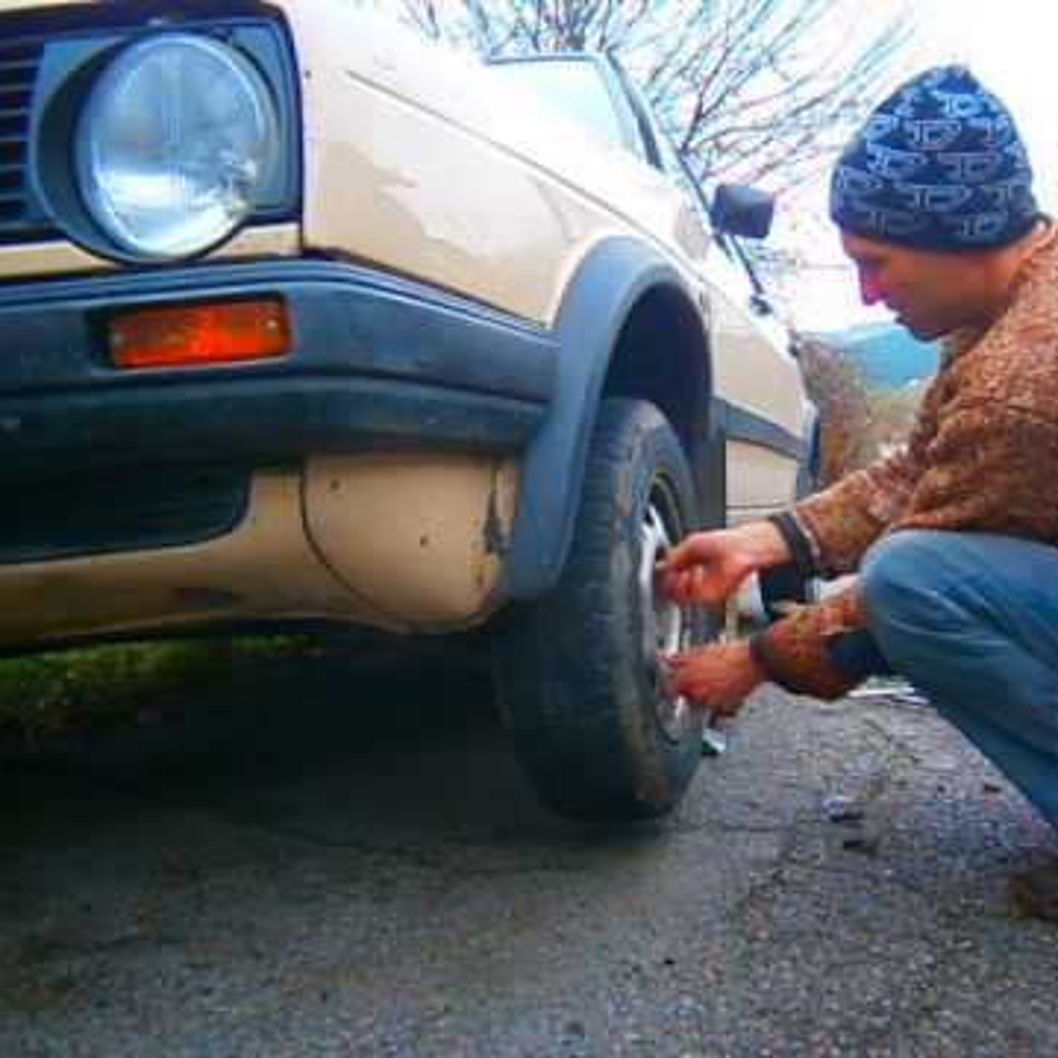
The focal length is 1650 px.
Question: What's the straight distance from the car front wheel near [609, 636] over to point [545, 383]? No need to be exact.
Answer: 0.3 meters.

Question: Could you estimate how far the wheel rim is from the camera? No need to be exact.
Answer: 2.4 meters.

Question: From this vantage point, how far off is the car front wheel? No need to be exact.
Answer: 2.0 meters.

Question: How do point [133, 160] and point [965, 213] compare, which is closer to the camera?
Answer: Point [133, 160].

